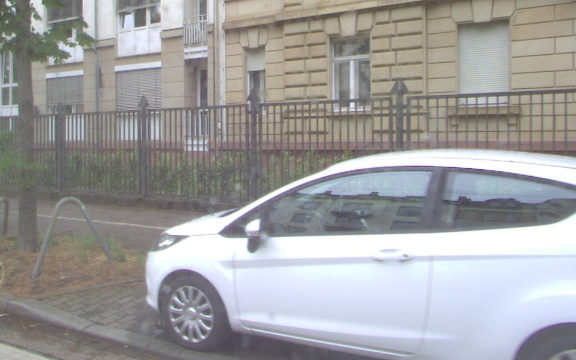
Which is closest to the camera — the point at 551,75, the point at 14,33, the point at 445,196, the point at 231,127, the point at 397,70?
the point at 445,196

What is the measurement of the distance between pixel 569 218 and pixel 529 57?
408 inches

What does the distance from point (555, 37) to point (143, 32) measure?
1244cm

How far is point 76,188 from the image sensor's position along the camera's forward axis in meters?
11.1

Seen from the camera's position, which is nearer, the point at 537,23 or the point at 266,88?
the point at 537,23

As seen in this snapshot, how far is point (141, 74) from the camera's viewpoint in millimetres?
17498

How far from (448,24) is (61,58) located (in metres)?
10.2

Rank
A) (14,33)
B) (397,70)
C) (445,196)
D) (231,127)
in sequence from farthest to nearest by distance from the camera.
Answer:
(231,127), (397,70), (14,33), (445,196)

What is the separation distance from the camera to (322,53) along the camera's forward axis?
571 inches

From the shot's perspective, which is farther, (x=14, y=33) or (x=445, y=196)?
(x=14, y=33)

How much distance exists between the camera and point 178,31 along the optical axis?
16582 millimetres

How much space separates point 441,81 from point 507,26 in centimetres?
191

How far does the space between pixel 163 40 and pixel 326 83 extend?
618 cm

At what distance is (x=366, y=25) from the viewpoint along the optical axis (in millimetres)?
13942

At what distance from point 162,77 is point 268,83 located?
4.09 metres

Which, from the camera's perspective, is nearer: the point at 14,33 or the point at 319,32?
the point at 14,33

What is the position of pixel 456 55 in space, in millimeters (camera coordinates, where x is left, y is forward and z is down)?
(-4160, 13307, -3026)

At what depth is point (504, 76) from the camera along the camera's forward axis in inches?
516

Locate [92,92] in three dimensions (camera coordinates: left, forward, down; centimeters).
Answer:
(736, 1843, -315)

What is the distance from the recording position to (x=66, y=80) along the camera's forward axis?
62.5 feet

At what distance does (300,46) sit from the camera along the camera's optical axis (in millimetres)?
14778

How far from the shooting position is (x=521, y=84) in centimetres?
1278

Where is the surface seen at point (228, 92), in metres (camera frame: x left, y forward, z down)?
(1.91, 16.08, -2.68)
